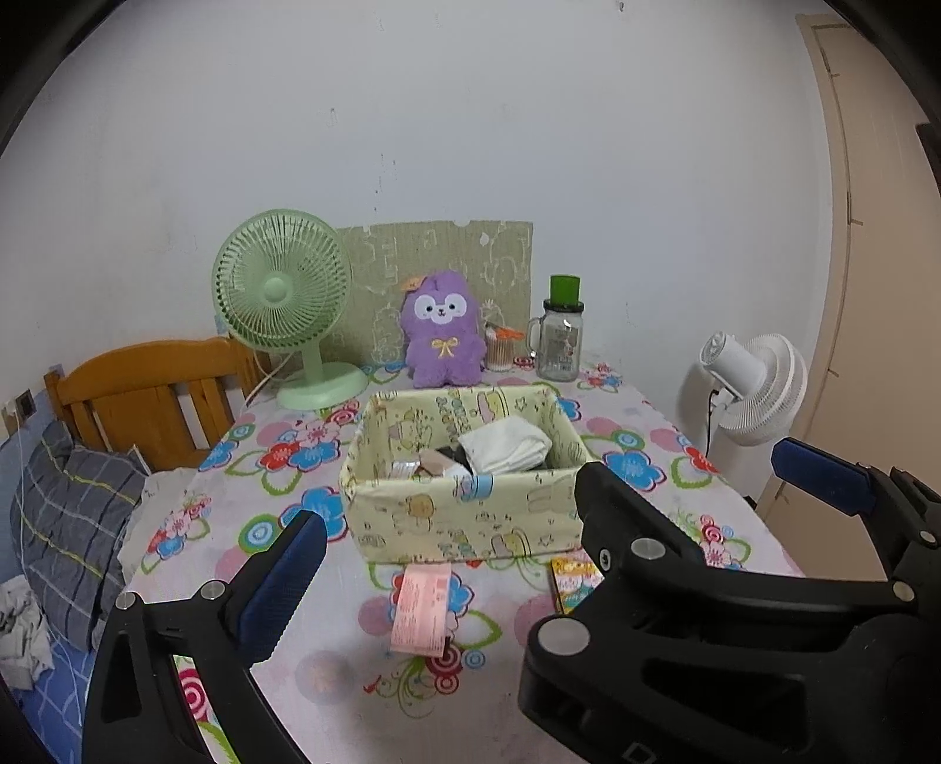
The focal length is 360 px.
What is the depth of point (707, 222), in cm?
66.1
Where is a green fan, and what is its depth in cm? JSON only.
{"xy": [282, 277], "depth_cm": 42.1}
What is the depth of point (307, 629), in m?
0.233
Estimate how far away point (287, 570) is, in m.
0.082
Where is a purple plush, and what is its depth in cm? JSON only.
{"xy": [439, 314], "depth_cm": 61.3}
